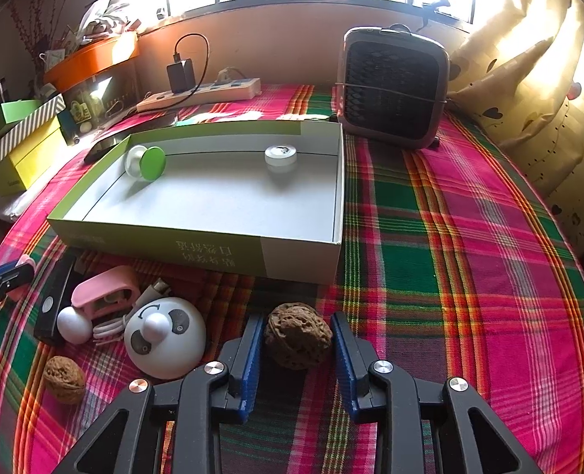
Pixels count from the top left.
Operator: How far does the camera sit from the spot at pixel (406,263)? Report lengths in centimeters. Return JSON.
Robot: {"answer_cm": 15.2}
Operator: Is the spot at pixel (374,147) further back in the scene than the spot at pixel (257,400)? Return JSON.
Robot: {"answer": true}
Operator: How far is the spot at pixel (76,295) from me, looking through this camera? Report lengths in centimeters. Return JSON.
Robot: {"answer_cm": 11.2}
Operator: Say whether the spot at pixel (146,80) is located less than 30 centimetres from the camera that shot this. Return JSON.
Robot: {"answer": false}
